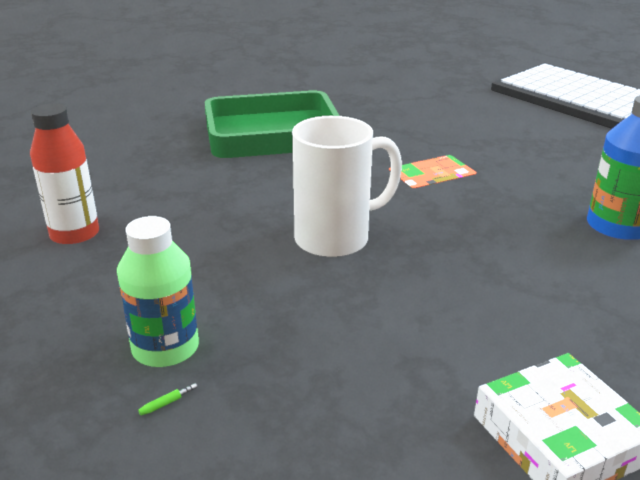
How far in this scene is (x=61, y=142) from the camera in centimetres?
62.4

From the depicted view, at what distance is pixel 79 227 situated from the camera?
66.4cm

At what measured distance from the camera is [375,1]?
149.3 cm

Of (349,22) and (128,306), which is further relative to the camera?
(349,22)

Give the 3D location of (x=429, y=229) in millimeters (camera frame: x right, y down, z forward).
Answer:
(108, -10, 694)

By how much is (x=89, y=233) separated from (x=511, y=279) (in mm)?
397

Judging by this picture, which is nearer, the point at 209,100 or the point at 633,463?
the point at 633,463

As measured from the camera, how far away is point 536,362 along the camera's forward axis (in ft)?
1.737

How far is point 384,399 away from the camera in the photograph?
496mm

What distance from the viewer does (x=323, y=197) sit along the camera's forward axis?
62.1 cm

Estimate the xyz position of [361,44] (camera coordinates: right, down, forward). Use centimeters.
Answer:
(7.2, -34.1, 122.6)

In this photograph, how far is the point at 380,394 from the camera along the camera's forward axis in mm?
500

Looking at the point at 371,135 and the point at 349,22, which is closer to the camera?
the point at 371,135

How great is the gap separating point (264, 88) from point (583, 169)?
0.469 m

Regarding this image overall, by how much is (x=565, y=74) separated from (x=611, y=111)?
0.478 feet

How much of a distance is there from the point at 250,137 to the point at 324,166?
0.242 metres

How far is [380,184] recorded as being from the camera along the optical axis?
2.546ft
